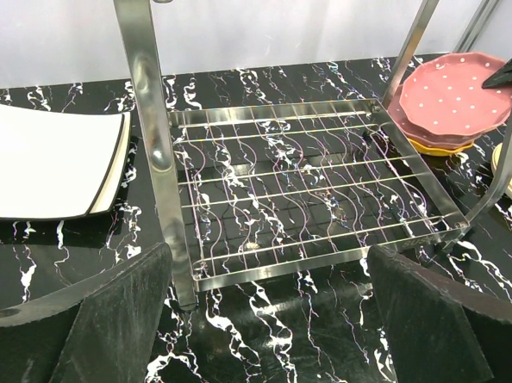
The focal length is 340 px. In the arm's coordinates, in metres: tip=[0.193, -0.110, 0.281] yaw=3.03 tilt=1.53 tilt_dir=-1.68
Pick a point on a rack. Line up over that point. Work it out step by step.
Rack: pixel (288, 188)
Going straight down, the gripper lands at: (243, 382)
Offset right in the picture ≈ 0.052 m
Offset up in the picture ≈ 0.285 m
Picture right, in the arm's axes = (cos(yaw), sin(yaw)) = (cos(3.03), sin(3.03)) = (-0.994, 0.111)
Picture up, in the arm's axes = (-sin(yaw), cos(yaw)) = (-0.111, -0.994)
Move = offset right · picture right + offset up · picture up = 0.052 · (-0.994, 0.111) + 0.285 · (-0.111, -0.994) = (-0.083, -0.278) m
New position = tip + move = (0.193, -0.110) + (-0.083, -0.278) = (0.110, -0.388) m
Distance to move = √((-0.083)² + (-0.278)²) = 0.290 m
Lined up already (within 0.02 m)? 0.290 ≥ 0.02, so no
